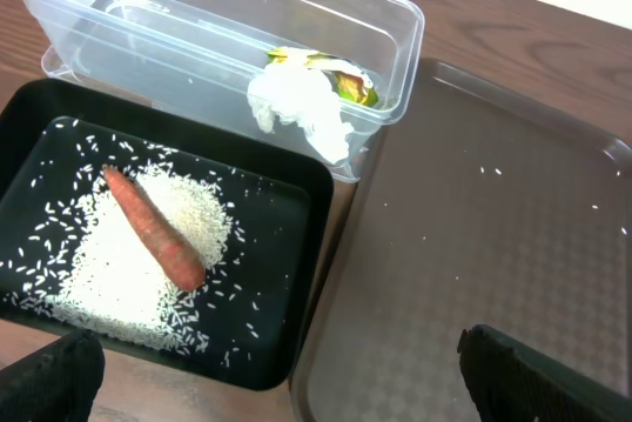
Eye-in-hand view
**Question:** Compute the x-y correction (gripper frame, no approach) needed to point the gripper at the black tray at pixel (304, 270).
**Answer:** Right 2.2 centimetres and down 11.3 centimetres.

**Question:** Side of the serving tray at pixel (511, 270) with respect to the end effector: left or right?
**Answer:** Right.

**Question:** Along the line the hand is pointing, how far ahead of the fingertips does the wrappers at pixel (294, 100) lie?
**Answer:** Roughly 25.2 centimetres.

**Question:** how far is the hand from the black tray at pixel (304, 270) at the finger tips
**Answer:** Roughly 22.7 centimetres.

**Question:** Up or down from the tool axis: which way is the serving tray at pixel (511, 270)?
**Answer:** Down.

